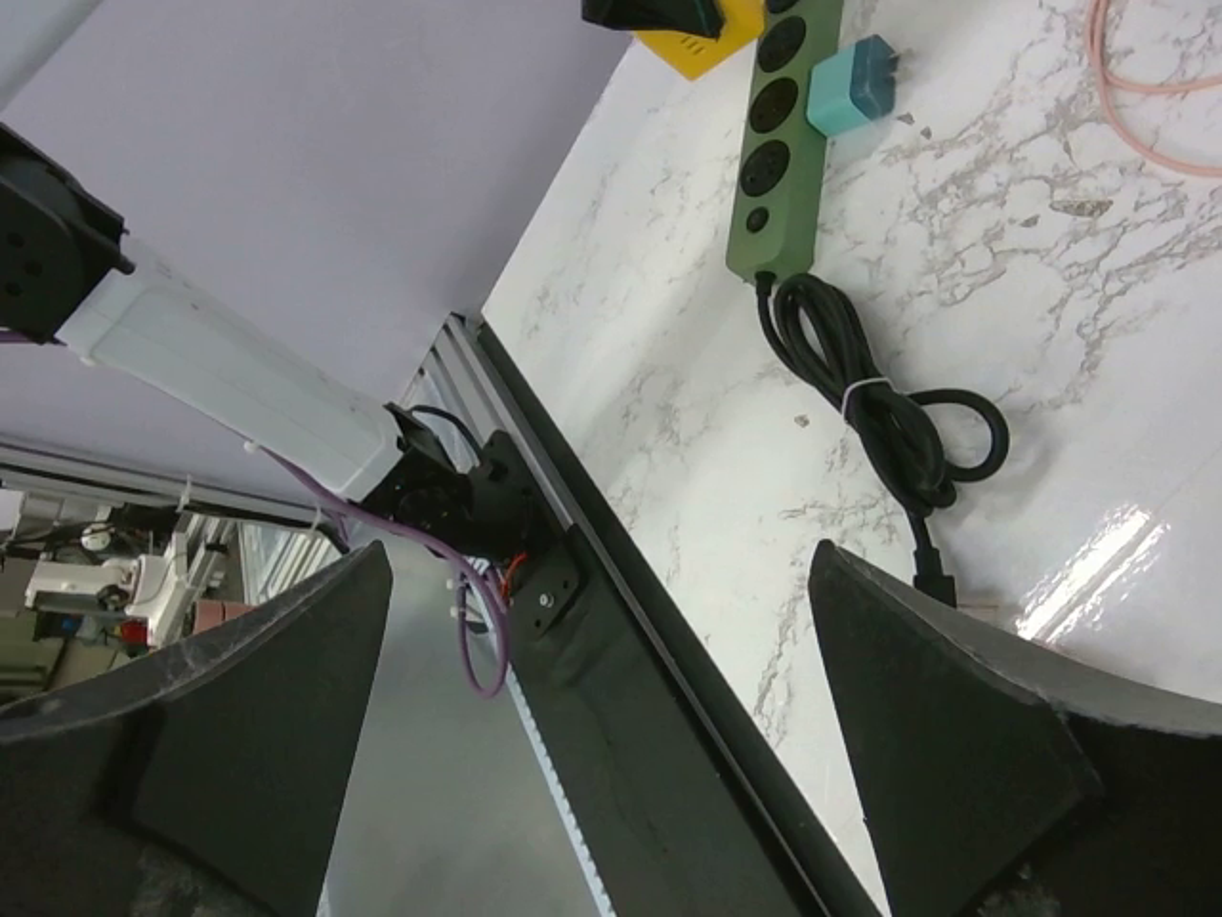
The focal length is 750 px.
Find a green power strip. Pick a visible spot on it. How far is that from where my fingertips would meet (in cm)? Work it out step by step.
Where the fingertips would meet: at (597, 564), depth ≈ 14.9 cm
Green power strip: at (778, 195), depth ≈ 44.8 cm
Ahead = object depth - fingertip depth = 44.8 - 14.9 = 29.9 cm
Right of the fingertips ≈ 10.5 cm
Down from the fingertips ≈ -18.0 cm
Straight-line distance = √(ahead² + right² + down²) = √(29.9² + 10.5² + (-18.0)²) = 36.4 cm
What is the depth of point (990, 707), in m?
0.08
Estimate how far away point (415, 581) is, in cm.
73.4
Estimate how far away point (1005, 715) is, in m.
0.08
